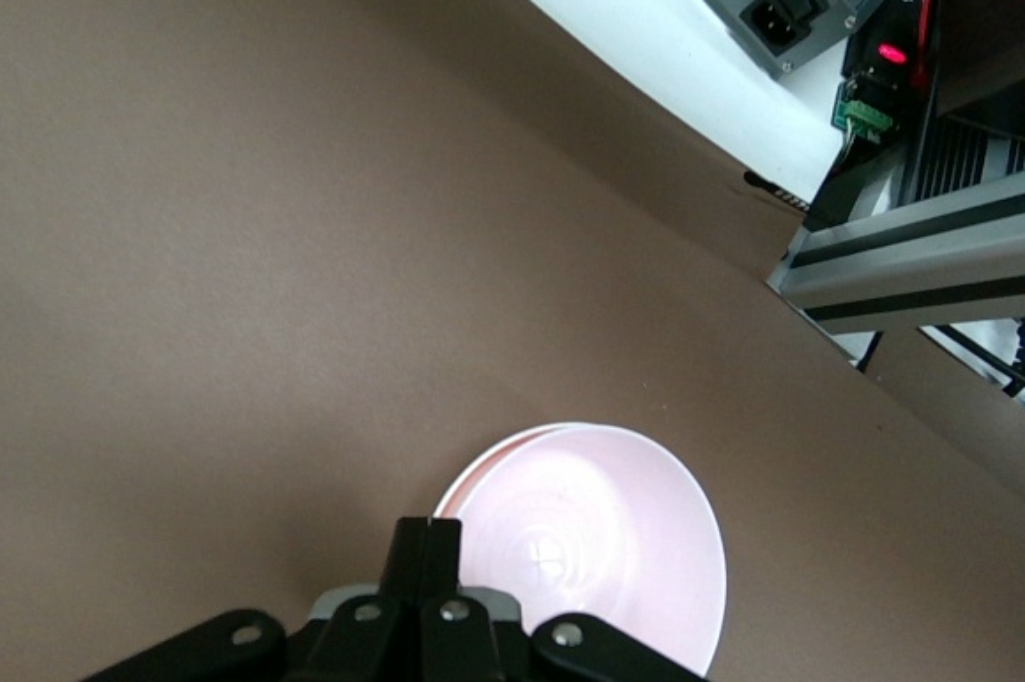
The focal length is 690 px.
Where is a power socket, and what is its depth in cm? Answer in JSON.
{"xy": [773, 22], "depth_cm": 34.1}
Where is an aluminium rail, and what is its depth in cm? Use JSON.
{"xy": [925, 248], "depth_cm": 25.9}
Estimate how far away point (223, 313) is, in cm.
27.3
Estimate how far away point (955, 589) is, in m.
0.343
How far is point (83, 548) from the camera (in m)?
0.250
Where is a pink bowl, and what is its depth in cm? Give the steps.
Location: (599, 546)
Edges: (444, 495), (725, 567)
Apparent span = √((725 - 444)² + (567 - 495)²) = 290 px
Real span ≈ 11.1 cm
Distance from the camera = focal length · real span / apparent span = 690 · 11.1 / 290 = 26.4 cm
